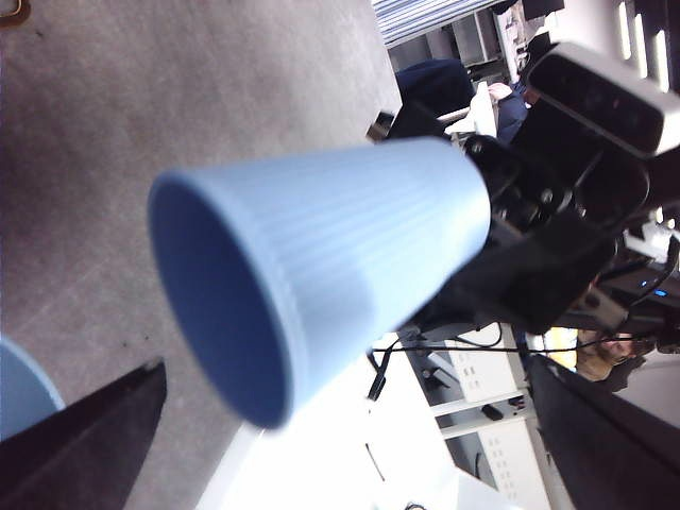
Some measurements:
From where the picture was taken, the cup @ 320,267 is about 4.0 in away.
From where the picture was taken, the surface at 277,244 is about 3.8 in away.
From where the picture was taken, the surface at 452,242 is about 5.8 in away.
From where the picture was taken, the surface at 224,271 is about 4.1 in away.
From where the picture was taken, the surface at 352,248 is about 4.3 in away.
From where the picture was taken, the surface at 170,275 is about 4.7 in away.
